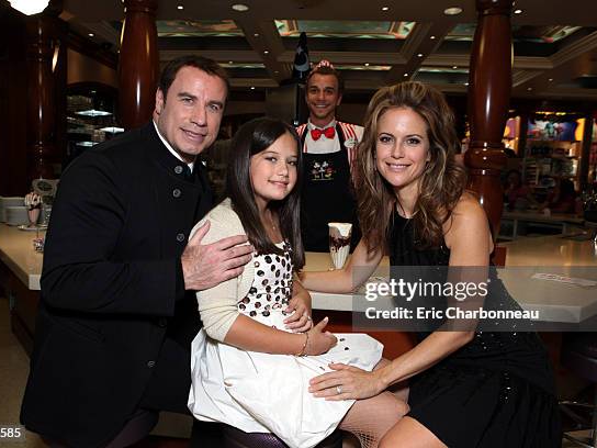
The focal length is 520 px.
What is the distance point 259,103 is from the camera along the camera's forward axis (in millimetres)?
12762

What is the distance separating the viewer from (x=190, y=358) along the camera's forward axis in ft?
5.63

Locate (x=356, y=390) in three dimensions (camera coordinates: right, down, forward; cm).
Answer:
(16, 45, 141)

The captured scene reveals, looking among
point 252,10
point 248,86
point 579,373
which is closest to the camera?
point 579,373

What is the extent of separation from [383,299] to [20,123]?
584 cm

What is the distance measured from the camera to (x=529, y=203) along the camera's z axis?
8.04 meters

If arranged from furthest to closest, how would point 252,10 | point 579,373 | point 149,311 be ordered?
point 252,10 → point 579,373 → point 149,311

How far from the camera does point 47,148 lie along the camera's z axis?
4962mm

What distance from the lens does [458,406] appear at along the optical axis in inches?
56.8

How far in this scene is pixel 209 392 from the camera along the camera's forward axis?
4.61 ft

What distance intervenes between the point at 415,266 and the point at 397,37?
749 cm

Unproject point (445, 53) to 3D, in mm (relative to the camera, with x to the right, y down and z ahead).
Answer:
(2558, -2980, 9119)

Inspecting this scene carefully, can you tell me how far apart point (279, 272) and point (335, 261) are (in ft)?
1.90

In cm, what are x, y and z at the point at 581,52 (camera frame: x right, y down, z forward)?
(430, -261, 797)

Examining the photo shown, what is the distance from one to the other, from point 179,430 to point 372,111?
202 centimetres

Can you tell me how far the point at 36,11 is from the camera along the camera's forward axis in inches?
136

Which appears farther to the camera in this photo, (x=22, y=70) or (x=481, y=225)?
(x=22, y=70)

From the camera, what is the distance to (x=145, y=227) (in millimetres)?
1532

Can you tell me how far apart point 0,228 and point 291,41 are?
6.28 metres

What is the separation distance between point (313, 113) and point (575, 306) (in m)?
1.81

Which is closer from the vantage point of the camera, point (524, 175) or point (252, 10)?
point (252, 10)

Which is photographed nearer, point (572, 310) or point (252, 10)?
point (572, 310)

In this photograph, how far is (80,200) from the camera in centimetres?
139
